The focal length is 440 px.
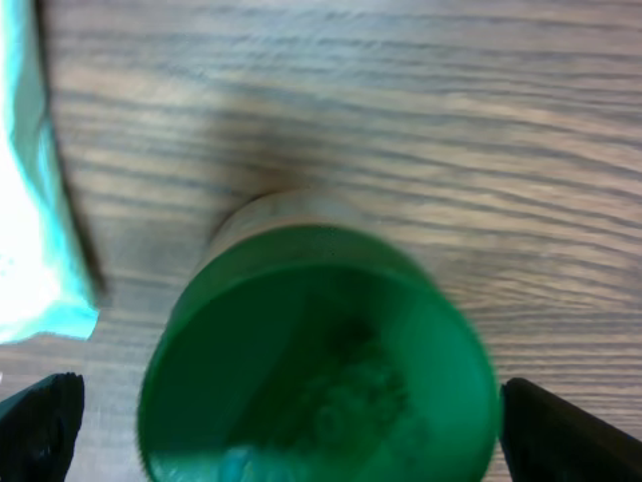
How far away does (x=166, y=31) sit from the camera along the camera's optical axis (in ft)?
0.44

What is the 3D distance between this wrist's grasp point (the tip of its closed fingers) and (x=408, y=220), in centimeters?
8.5

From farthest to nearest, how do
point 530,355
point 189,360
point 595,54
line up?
point 530,355
point 595,54
point 189,360

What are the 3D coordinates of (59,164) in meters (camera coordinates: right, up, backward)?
(-0.088, 0.026, -0.140)

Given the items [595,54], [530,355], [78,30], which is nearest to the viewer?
[78,30]

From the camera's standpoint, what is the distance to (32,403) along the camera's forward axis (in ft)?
0.25

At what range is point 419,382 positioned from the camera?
2.92 inches

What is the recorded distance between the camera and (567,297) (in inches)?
6.80

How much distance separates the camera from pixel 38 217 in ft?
0.41

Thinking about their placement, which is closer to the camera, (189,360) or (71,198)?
(189,360)

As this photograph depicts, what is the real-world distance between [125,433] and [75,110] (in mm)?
122

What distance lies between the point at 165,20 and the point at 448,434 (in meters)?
0.14

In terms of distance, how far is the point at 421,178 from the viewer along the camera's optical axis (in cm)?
15.6

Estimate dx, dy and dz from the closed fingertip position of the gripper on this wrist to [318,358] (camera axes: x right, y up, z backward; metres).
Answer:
(0.006, 0.015, 0.023)

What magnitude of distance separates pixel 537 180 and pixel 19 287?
0.588 ft

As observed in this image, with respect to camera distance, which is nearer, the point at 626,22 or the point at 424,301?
the point at 424,301

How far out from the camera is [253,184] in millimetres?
149

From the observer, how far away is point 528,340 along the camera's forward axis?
0.575ft

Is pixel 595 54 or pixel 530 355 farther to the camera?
pixel 530 355

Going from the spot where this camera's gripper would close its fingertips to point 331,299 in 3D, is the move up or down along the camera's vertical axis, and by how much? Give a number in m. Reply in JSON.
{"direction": "up", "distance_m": 0.025}

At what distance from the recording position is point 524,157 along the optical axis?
158 millimetres

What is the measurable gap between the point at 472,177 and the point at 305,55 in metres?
0.07

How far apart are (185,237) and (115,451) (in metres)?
0.09

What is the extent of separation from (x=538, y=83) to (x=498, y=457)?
0.15 meters

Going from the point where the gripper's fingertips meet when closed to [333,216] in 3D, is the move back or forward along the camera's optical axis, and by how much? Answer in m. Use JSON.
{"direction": "forward", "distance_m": 0.060}

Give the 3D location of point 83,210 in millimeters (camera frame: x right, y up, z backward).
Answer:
(-82, 10, -145)

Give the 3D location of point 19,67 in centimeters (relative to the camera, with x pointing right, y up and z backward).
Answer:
(-8.6, 5.0, -11.7)
